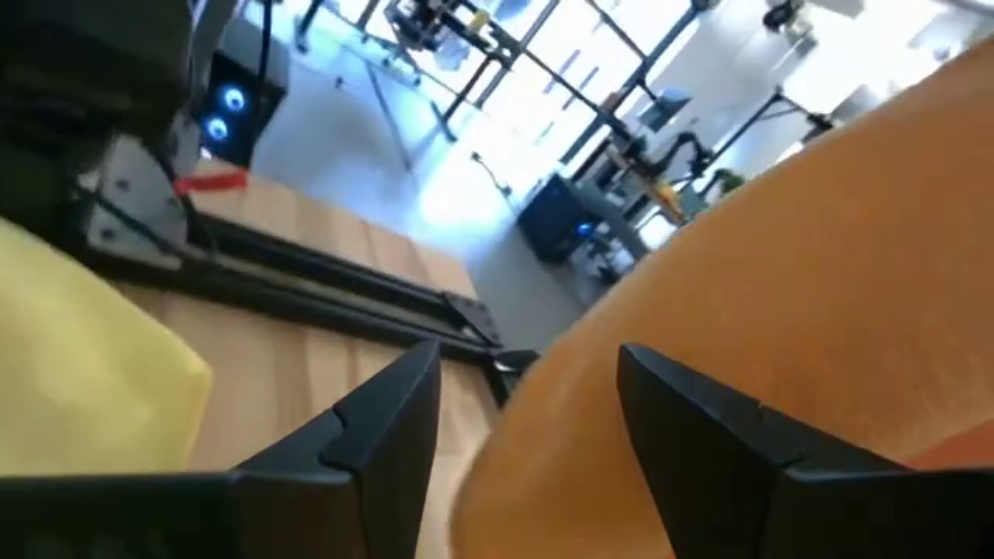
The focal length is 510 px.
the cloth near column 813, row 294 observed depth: 11 cm
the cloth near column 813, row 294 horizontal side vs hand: right
